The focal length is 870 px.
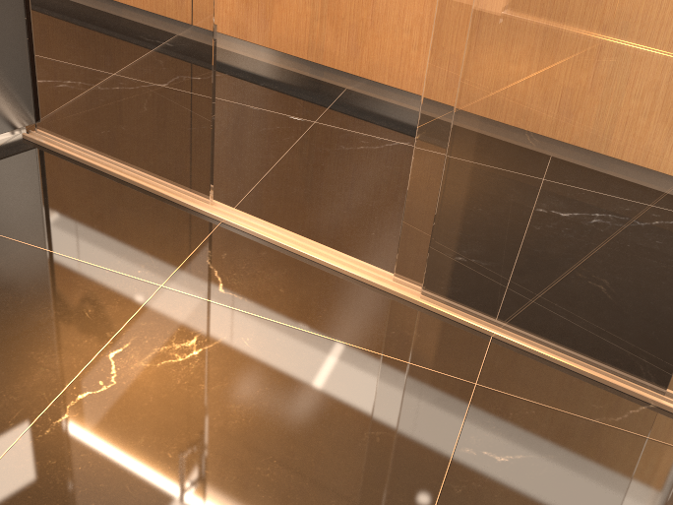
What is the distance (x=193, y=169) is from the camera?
121 inches

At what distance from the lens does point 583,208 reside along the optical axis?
2328 mm

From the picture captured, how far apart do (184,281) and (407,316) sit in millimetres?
707

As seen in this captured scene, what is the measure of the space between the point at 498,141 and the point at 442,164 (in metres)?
0.21

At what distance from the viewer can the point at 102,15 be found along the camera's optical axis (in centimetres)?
295

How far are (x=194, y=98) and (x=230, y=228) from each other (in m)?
0.46

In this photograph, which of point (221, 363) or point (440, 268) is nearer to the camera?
point (221, 363)

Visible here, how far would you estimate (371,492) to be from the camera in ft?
6.98

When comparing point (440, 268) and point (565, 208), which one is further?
point (440, 268)

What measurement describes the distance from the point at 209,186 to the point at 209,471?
3.96ft

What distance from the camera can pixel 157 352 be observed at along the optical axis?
2459mm

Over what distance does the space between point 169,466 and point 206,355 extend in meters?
0.41

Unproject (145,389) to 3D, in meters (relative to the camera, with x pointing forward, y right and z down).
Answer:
(2.34, -0.51, 0.36)

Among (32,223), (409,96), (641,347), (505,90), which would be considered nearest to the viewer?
(505,90)

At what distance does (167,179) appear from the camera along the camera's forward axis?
3.15 m

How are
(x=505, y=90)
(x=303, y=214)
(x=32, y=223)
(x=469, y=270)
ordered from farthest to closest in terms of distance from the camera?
(x=303, y=214)
(x=32, y=223)
(x=469, y=270)
(x=505, y=90)

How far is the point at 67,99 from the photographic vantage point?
10.6 feet

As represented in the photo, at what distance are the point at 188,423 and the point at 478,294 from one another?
37.2 inches

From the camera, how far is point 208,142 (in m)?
2.96

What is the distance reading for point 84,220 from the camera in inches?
117

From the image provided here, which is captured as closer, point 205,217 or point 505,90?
point 505,90

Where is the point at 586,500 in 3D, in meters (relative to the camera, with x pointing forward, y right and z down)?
(2.17, 0.61, 0.60)

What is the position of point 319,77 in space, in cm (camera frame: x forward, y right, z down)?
(416, -8, -84)
